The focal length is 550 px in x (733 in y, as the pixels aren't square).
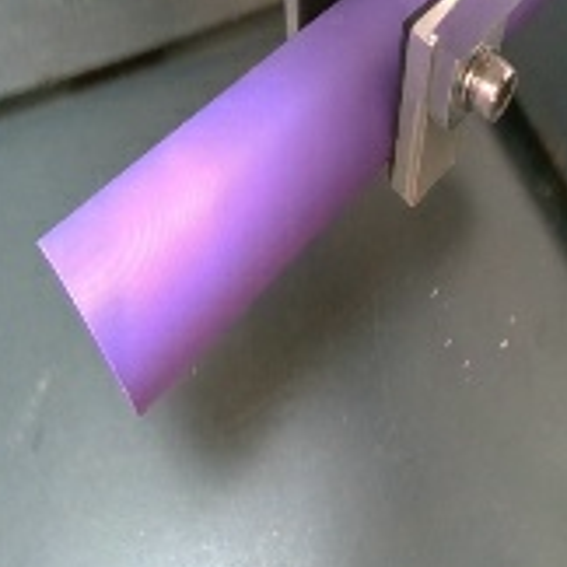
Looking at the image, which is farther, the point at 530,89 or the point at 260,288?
the point at 530,89

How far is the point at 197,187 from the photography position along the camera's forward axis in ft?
0.386

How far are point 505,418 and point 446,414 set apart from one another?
1.7 centimetres

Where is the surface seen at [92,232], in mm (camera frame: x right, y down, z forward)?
(-38, -8, 113)

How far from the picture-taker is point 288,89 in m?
0.129

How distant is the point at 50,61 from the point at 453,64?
15.8 centimetres

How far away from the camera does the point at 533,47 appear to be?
0.615 feet

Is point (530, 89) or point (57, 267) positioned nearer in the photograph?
point (57, 267)

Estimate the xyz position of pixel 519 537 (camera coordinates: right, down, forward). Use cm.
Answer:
(6.3, 5.1, 14.5)

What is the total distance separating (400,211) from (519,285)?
4.3 cm

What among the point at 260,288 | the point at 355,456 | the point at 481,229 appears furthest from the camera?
the point at 481,229

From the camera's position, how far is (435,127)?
5.19 inches

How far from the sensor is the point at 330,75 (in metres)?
0.131

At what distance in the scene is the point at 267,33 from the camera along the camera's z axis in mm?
225

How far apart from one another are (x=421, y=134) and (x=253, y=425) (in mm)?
78

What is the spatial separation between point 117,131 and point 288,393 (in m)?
0.102

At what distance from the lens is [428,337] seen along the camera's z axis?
169 mm

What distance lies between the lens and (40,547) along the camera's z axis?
0.153 m

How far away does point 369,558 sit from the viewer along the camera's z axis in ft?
0.481

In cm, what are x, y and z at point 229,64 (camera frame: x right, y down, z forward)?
(-2.2, -6.6, 21.9)

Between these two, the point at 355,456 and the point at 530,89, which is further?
the point at 530,89

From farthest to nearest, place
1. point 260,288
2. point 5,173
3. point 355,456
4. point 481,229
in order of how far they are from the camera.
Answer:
1. point 5,173
2. point 481,229
3. point 355,456
4. point 260,288

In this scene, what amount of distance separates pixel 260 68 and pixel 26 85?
116 mm
